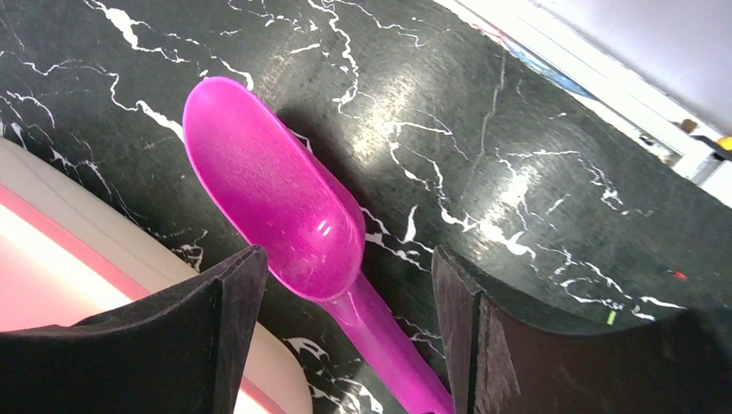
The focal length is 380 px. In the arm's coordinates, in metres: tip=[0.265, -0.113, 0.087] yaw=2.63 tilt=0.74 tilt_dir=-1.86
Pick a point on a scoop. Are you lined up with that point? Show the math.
Scoop: at (278, 194)
Going straight down, the gripper lands at: (364, 234)
Error right in the image ≈ -0.047 m
Error up in the image ≈ 0.019 m
Image right, in the arm's axes = (cos(yaw), sin(yaw)) = (cos(2.63), sin(2.63)) = (-0.872, 0.490)
Image up, in the arm's axes = (-sin(yaw), cos(yaw)) = (-0.490, -0.872)
Move = error right · image right + error up · image up = -0.047 · (-0.872, 0.490) + 0.019 · (-0.490, -0.872) = (0.032, -0.040) m
New position = tip + move = (0.265, -0.113) + (0.032, -0.040) = (0.297, -0.153) m
Length of the move = √(0.032² + (-0.040)²) = 0.051 m
Lined up (within 0.02 m)? 0.051 ≥ 0.02, so no
